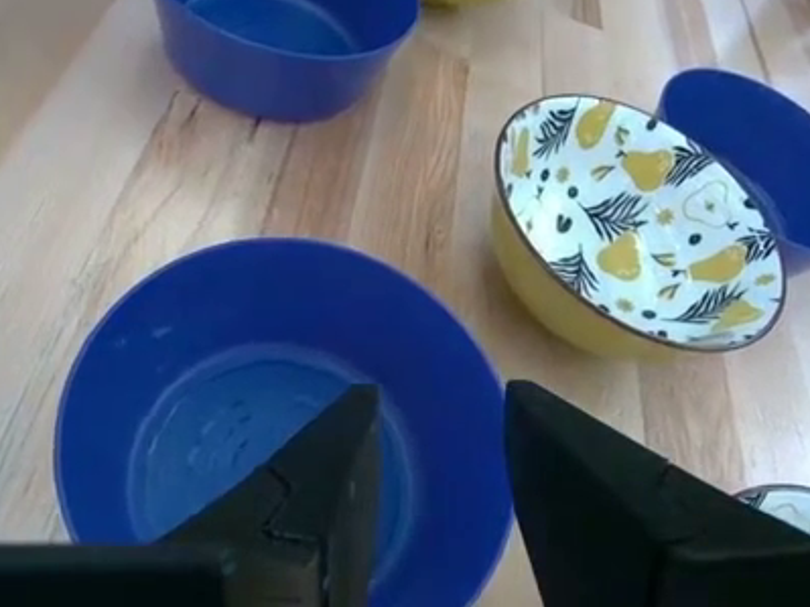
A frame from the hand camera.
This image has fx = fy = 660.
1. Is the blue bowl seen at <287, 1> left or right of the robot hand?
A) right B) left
B
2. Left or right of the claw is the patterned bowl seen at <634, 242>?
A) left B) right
B
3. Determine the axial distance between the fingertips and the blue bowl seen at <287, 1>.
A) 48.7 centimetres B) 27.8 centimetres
B
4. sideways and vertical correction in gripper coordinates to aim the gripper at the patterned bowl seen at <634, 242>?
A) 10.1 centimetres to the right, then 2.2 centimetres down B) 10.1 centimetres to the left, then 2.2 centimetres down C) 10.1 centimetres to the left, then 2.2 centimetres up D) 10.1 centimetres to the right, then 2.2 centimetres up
A
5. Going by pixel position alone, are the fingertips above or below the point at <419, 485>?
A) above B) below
A
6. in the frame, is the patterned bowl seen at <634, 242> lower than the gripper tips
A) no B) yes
A
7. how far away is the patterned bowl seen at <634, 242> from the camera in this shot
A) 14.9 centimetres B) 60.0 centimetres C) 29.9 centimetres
C
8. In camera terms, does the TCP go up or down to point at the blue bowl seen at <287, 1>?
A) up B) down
A
